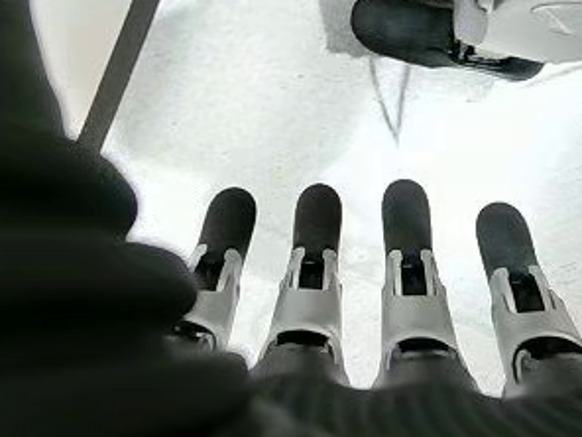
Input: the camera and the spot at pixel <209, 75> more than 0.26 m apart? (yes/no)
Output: Yes.
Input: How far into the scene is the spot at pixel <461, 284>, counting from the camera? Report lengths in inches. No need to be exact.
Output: Around 27 in.
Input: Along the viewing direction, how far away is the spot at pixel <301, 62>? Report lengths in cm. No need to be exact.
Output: 60 cm or so.
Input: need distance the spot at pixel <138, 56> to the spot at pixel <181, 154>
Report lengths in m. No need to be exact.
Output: approx 0.11 m
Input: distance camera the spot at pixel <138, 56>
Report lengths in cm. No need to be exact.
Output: It's 63 cm away.
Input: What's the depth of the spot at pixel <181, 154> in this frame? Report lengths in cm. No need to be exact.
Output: It's about 65 cm away.
